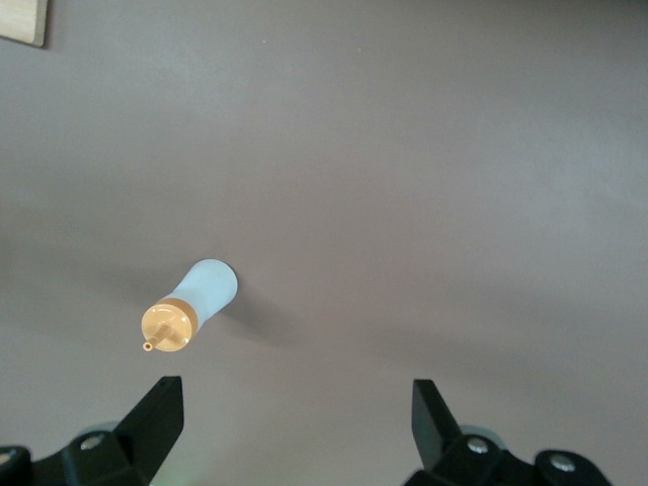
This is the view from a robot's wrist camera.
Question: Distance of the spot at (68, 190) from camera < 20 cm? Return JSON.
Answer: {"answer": false}

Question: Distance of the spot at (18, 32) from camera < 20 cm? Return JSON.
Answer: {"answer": false}

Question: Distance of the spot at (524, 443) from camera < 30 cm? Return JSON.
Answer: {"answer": false}

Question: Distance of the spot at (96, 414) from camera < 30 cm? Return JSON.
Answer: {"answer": false}

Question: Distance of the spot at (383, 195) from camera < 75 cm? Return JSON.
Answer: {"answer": true}

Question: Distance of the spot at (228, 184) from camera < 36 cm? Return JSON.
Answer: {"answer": false}

